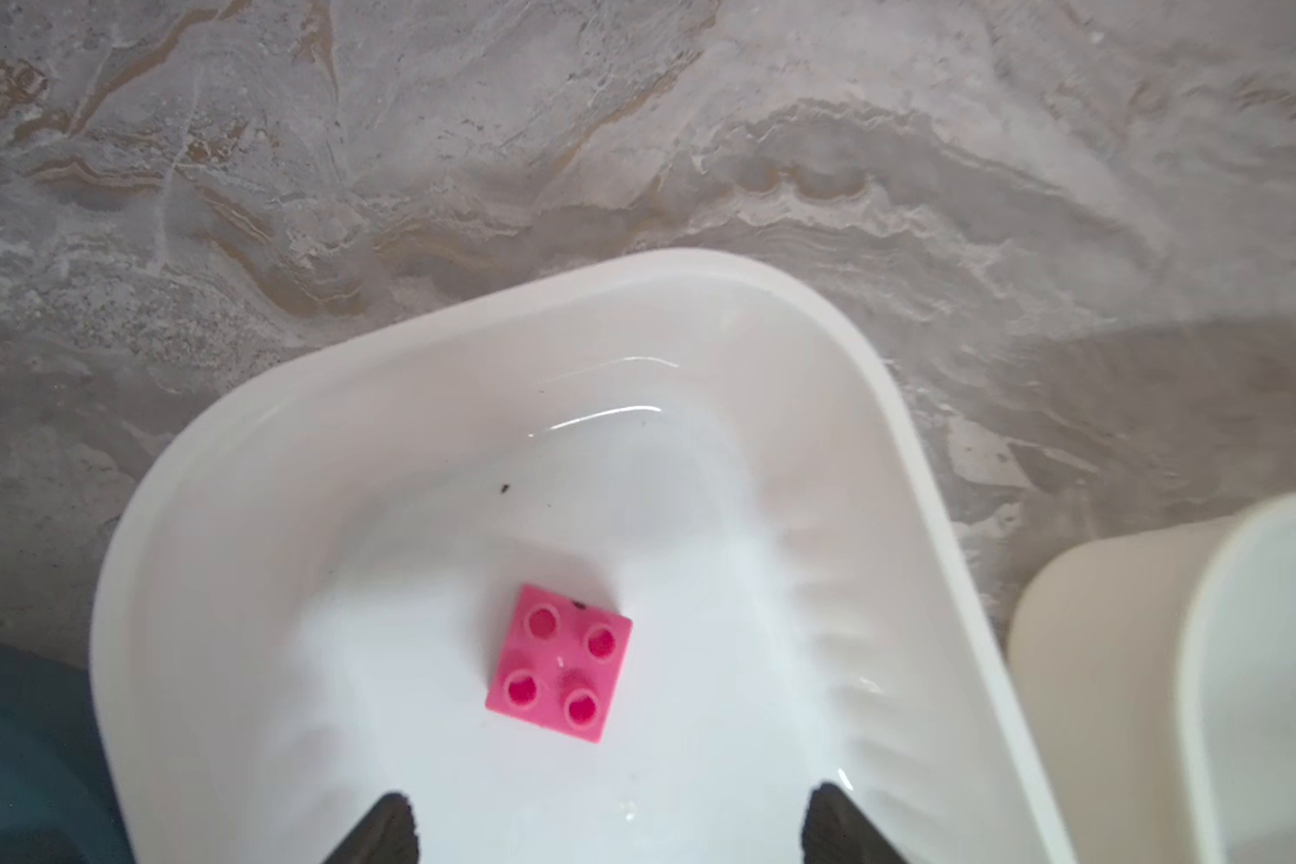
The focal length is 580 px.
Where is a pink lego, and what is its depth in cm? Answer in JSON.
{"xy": [558, 665], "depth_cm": 15.4}
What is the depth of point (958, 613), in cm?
12.5
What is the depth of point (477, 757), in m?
0.165
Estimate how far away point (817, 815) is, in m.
0.089
